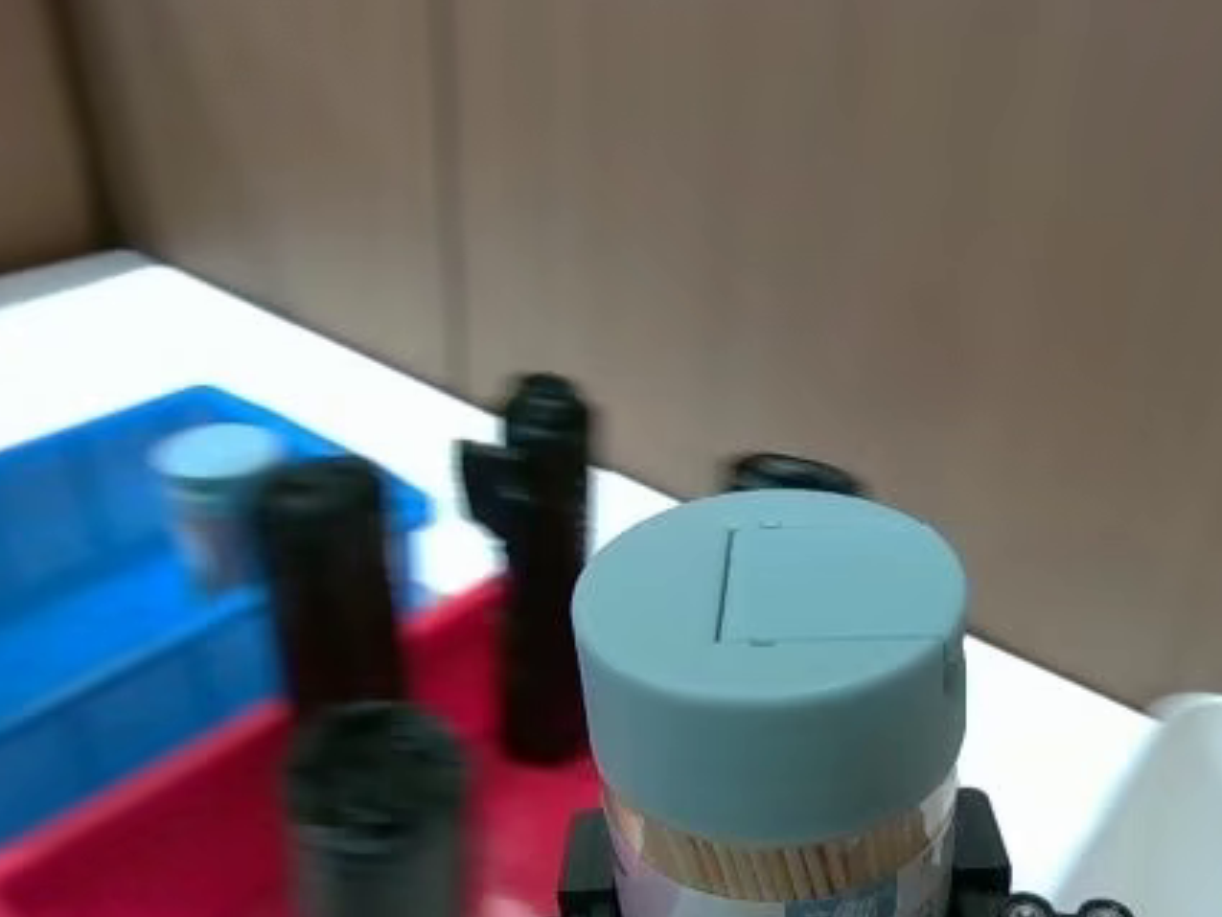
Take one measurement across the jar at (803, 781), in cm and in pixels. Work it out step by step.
Actual size ~ 3.9 cm
Opposite edges: (607, 796), (952, 771)
Size in the image = sqrt((952 - 607)**2 + (796 - 771)**2) = 346 px
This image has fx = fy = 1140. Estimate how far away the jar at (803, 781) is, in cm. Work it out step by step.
Distance from the camera = focal length * actual size / size in the image = 1140 * 3.9 / 346 = 12.8 cm
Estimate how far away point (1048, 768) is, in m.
0.497
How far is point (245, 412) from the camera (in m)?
0.550
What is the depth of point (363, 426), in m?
0.698
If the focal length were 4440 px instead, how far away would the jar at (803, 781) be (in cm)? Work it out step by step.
Distance from the camera = focal length * actual size / size in the image = 4440 * 3.9 / 346 = 50.0 cm
